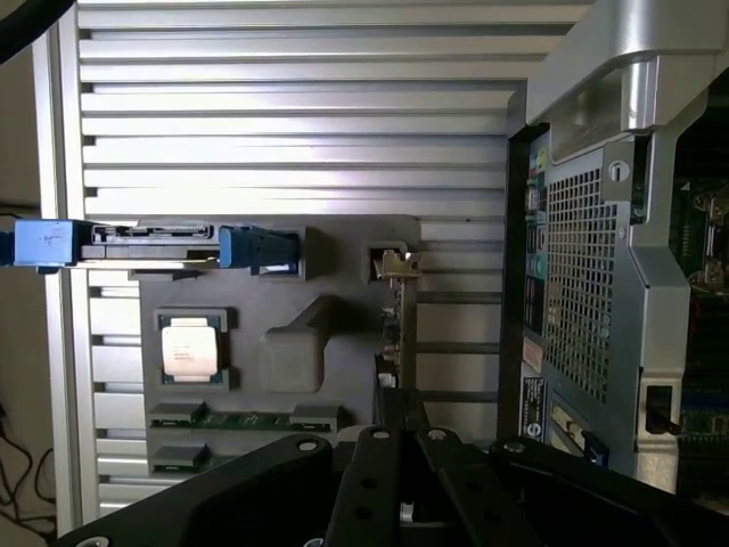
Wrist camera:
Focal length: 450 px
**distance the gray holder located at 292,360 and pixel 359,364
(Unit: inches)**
about 5.8 inches

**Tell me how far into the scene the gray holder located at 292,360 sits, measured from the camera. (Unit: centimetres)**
about 20.5 centimetres

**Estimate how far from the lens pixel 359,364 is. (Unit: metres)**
about 0.348 metres

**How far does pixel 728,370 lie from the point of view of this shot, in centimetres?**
about 31.9 centimetres

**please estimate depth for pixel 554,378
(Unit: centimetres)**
about 26.5 centimetres

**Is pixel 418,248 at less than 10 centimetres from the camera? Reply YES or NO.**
NO

